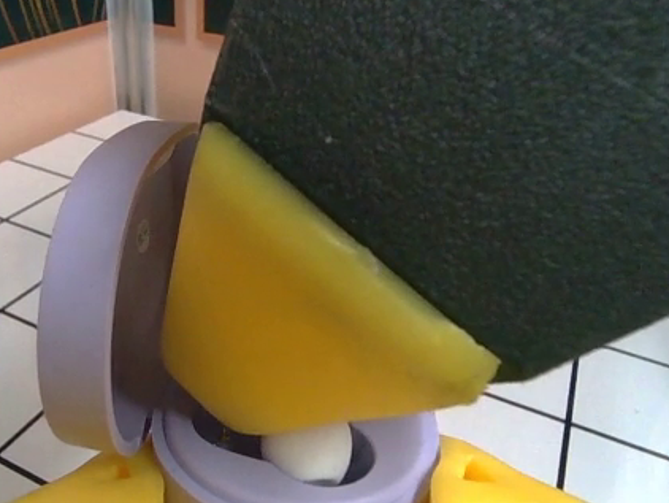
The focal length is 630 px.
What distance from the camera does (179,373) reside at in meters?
0.074

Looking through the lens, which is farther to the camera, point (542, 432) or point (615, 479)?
point (542, 432)

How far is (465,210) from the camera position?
50 millimetres

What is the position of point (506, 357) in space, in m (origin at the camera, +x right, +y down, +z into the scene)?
(0.014, 0.009, 0.055)

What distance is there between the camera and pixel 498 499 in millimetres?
74

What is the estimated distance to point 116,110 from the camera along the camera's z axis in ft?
2.792

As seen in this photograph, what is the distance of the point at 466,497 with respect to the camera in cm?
7.3

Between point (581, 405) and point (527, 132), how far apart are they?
0.440m

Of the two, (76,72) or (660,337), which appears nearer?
(660,337)

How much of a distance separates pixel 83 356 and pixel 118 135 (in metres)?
0.029

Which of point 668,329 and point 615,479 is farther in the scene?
point 668,329

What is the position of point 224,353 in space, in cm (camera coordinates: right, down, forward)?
(-1.2, 1.1, 6.7)

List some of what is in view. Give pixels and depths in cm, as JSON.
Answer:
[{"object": "pale earbud", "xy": [305, 451], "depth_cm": 7.4}]

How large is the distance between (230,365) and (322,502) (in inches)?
0.75

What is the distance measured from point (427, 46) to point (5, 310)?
1.586 feet

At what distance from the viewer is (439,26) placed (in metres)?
0.045

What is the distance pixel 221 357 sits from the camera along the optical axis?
6.7 centimetres

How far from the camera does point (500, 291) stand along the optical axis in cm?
5.2
